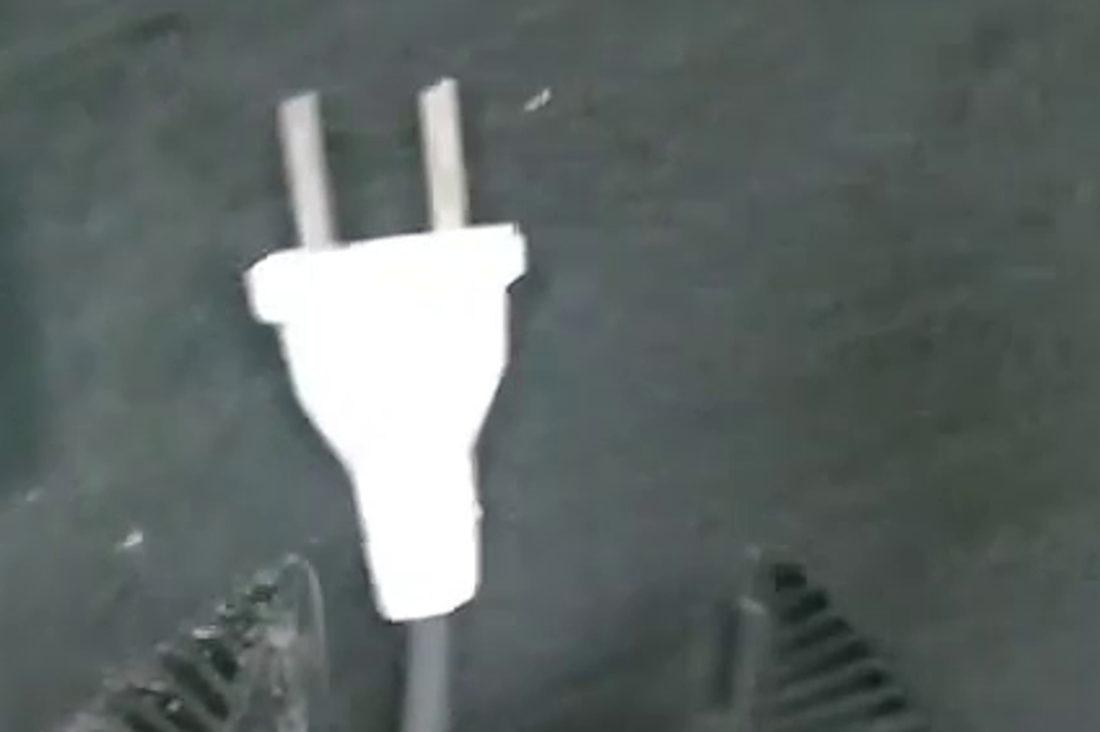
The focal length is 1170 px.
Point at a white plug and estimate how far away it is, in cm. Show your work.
Pixel: (390, 323)
Edge pixels: (297, 386), (507, 298)
Size in pixels = sqrt((507 - 297)^2 + (386 - 298)^2) = 228 px
Real size ≈ 2.3 cm
Depth = focal length * real size / size in pixels = 1170 * 2.3 / 228 = 11.8 cm
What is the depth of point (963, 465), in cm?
13.7
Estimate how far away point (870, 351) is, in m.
0.13
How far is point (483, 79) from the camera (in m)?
0.12
